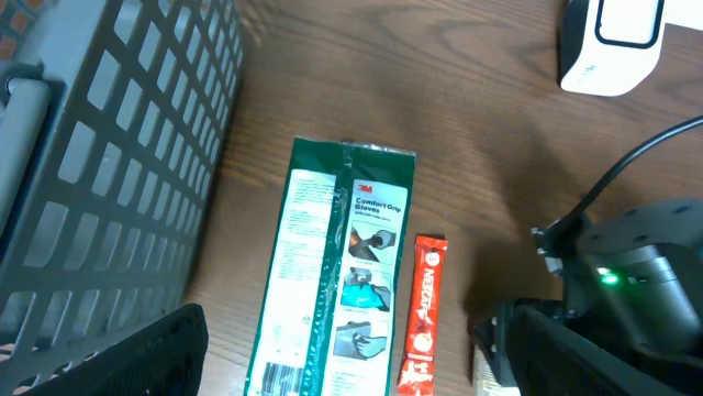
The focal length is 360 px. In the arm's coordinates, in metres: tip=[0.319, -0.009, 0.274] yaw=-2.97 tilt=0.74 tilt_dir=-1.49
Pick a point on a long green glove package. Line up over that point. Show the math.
Long green glove package: pixel (323, 342)
Going straight down, the gripper lands at: (331, 306)
Gap right in the image ≈ -0.007 m
Gap up in the image ≈ -0.034 m
Image right, in the arm's axes = (cos(yaw), sin(yaw)) = (cos(-2.97), sin(-2.97)) = (-0.985, -0.171)
Image up, in the arm's axes = (-sin(yaw), cos(yaw)) = (0.171, -0.985)
Move = gap right × image right + gap up × image up = -0.007 × (-0.985, -0.171) + (-0.034) × (0.171, -0.985) = (0.001, 0.035) m
New position = tip + move = (0.319, -0.009) + (0.001, 0.035) = (0.320, 0.026) m
Distance to move = √(0.001² + 0.035²) = 0.035 m
Lined up already (within 0.02 m)? 0.035 ≥ 0.02, so no
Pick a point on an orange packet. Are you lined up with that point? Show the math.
Orange packet: pixel (435, 248)
Going straight down, the gripper lands at: (331, 306)
Gap right in the image ≈ 0.109 m
Gap up in the image ≈ 0.059 m
Image right, in the arm's axes = (cos(yaw), sin(yaw)) = (cos(-2.97), sin(-2.97)) = (-0.985, -0.171)
Image up, in the arm's axes = (-sin(yaw), cos(yaw)) = (0.171, -0.985)
Move = gap right × image right + gap up × image up = 0.109 × (-0.985, -0.171) + 0.059 × (0.171, -0.985) = (-0.097, -0.077) m
New position = tip + move = (0.319, -0.009) + (-0.097, -0.077) = (0.222, -0.086) m
Distance to move = √((-0.097)² + (-0.077)²) = 0.124 m
Lined up (within 0.02 m)? 0.124 ≥ 0.02, so no
